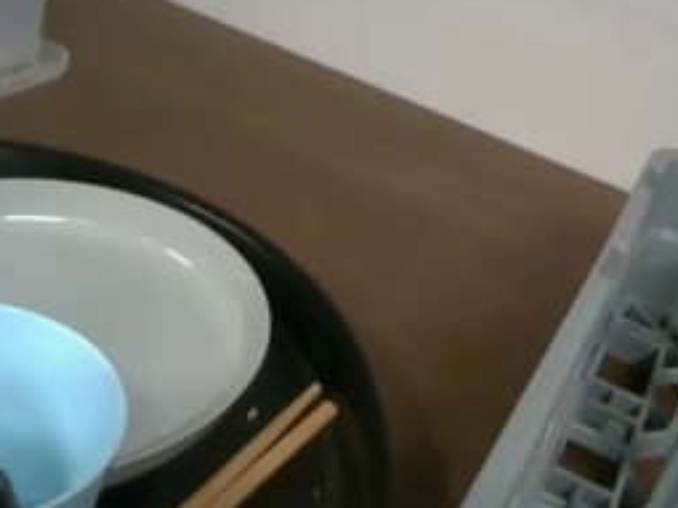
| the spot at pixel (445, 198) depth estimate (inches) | 22.0 |
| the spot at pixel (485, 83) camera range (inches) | 25.4 |
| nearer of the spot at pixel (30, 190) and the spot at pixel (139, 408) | spot at pixel (139, 408) |
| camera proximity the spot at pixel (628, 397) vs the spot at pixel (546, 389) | spot at pixel (546, 389) |
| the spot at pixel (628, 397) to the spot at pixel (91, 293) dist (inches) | 9.6 |
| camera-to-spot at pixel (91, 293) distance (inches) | 15.6 |
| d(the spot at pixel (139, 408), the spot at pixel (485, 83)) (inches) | 15.8 |
